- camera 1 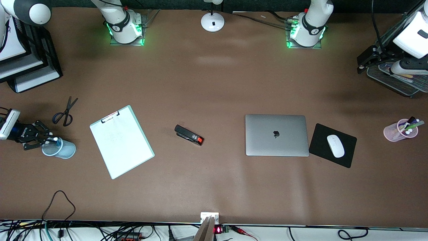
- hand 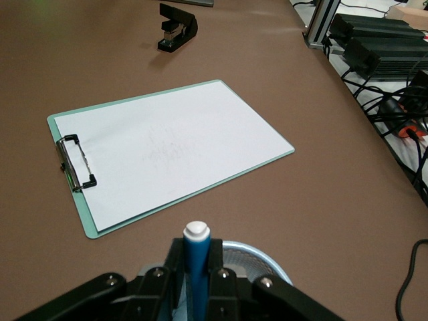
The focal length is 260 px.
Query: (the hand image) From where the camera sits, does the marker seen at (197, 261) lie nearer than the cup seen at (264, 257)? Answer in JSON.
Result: {"result": true}
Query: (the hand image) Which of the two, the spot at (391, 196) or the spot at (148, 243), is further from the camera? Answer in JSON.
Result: {"result": "spot at (391, 196)"}
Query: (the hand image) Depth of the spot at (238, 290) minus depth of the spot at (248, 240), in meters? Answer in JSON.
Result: {"result_m": -0.178}
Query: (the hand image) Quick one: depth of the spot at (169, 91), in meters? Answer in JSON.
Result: {"result_m": 0.465}
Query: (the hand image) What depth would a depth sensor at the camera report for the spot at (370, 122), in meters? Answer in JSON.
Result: {"result_m": 0.493}
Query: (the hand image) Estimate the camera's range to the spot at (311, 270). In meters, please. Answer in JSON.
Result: {"result_m": 0.275}
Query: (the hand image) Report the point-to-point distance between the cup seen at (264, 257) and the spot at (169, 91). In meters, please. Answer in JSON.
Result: {"result_m": 0.366}
